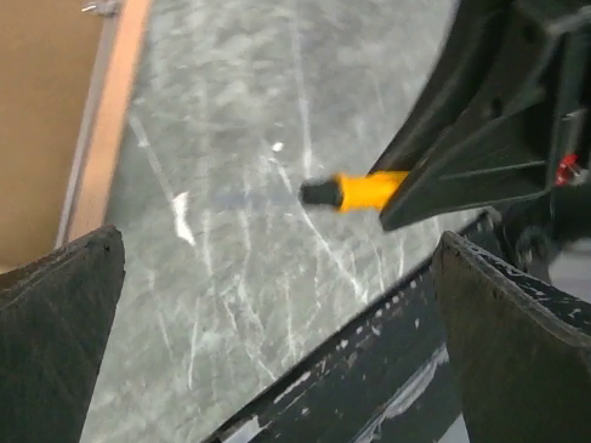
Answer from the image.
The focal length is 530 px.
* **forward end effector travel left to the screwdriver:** 6.4 cm
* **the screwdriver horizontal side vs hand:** right
